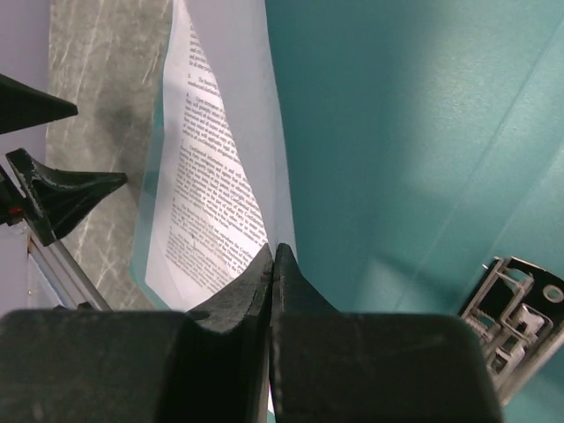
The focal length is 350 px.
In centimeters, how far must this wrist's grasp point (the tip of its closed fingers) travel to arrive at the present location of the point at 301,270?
6.0

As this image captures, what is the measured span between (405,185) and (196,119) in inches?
6.25

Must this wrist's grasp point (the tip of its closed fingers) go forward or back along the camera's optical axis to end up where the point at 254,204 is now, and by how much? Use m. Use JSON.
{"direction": "forward", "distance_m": 0.074}

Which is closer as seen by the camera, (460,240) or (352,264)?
(460,240)

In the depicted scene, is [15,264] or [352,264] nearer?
[352,264]

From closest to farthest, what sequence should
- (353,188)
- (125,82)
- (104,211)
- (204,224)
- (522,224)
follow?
(522,224), (353,188), (204,224), (125,82), (104,211)

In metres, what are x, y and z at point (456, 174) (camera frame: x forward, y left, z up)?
(0.146, -0.071, 0.015)

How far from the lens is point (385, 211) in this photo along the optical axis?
0.552 feet

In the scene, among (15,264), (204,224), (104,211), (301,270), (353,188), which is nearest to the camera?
(353,188)

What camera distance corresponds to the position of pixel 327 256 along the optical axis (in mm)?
193

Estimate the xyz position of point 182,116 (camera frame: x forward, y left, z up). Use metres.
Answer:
(0.258, 0.079, 0.070)

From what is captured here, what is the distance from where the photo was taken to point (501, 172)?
13.6 cm

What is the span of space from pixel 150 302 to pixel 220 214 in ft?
0.473

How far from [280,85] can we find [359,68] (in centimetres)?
5.0

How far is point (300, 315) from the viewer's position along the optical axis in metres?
0.034

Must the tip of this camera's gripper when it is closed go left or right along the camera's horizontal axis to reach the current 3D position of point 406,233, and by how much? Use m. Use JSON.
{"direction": "right", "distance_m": 0.061}

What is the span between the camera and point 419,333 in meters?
0.032

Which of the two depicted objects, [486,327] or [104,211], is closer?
[486,327]

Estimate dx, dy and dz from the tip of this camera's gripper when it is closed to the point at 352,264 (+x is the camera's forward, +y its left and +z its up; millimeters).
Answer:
(34, -39, -11)

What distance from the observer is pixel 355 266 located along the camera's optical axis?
0.182m

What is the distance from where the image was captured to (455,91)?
0.467 ft

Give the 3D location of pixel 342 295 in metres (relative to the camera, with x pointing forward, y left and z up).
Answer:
(0.190, -0.029, -0.047)

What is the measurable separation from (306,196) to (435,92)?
84mm

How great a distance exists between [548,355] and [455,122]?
0.323 feet

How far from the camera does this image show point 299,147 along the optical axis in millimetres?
196

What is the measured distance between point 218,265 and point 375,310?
123mm

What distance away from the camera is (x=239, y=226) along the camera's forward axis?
23.5 cm
